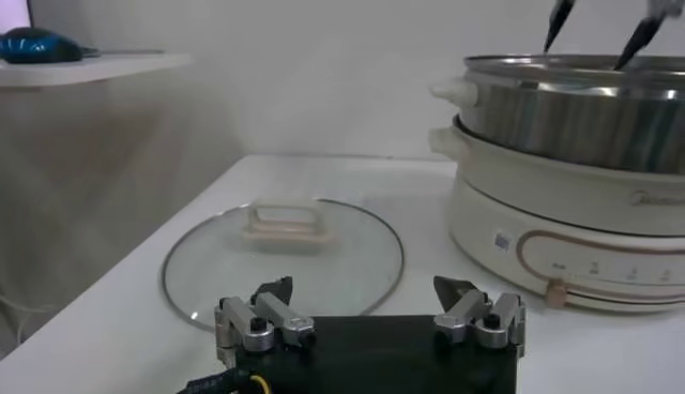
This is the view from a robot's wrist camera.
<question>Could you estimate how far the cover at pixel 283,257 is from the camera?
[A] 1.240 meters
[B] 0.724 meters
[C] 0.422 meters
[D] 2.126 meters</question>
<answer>[C] 0.422 meters</answer>
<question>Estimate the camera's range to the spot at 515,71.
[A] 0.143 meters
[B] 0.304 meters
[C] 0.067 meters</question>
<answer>[B] 0.304 meters</answer>
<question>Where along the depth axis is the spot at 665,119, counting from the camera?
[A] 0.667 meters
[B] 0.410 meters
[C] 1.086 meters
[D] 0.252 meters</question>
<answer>[D] 0.252 meters</answer>
